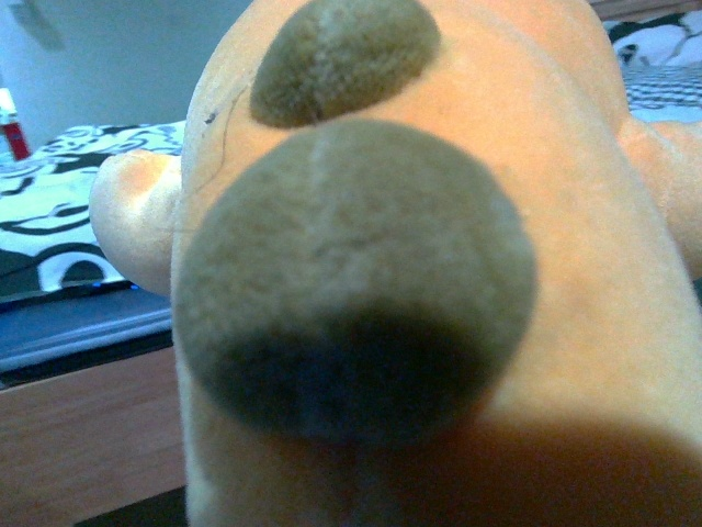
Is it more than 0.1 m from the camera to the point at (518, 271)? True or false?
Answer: false
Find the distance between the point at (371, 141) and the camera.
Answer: 0.062 m or so.
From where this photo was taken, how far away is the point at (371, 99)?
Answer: 0.066 m, roughly.
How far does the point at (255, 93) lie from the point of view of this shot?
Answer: Somewhere near 0.071 m.
